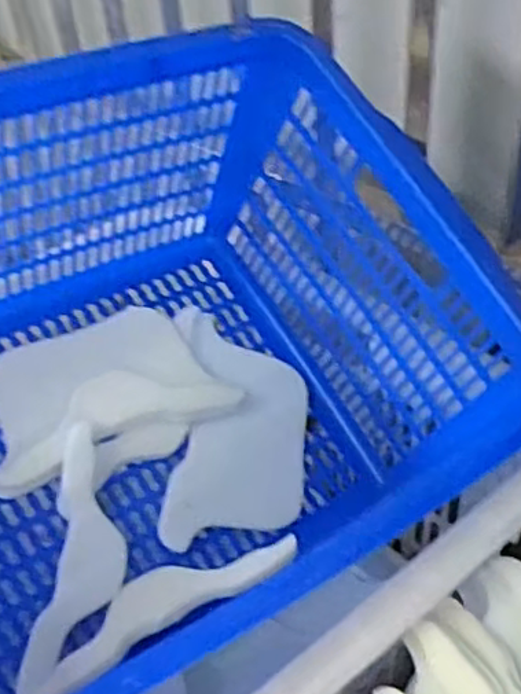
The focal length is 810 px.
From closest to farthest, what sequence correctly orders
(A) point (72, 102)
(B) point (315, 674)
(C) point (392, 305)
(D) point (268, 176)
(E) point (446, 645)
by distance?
(B) point (315, 674) < (E) point (446, 645) < (A) point (72, 102) < (C) point (392, 305) < (D) point (268, 176)

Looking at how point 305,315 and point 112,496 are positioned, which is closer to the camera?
point 112,496

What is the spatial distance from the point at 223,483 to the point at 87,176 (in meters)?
0.29

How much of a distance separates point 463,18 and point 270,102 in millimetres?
168

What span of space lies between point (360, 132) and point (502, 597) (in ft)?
1.26

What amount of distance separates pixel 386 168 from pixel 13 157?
0.29 m

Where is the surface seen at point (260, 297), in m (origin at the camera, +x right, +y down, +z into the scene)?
(0.000, -0.047, 0.844)

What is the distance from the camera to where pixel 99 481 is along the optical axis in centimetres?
67.8

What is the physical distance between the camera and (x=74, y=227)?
0.75m

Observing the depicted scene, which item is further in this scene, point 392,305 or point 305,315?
point 305,315

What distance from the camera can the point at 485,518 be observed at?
536 millimetres

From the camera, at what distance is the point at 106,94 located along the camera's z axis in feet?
2.15

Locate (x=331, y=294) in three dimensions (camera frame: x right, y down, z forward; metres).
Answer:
(0.067, -0.045, 0.774)

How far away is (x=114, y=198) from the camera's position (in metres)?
0.75

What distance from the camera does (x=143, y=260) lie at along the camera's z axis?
834 millimetres

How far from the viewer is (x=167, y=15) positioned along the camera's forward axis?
34.22 inches

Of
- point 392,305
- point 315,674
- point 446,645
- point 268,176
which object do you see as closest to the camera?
point 315,674

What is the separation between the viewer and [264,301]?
2.762 feet

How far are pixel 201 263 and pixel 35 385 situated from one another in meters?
0.23

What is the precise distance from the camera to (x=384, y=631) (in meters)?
0.50

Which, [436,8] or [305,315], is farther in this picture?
[305,315]

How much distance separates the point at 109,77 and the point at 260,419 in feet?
1.04

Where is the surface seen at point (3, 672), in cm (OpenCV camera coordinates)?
(-20.2, 25.6, 60.0)
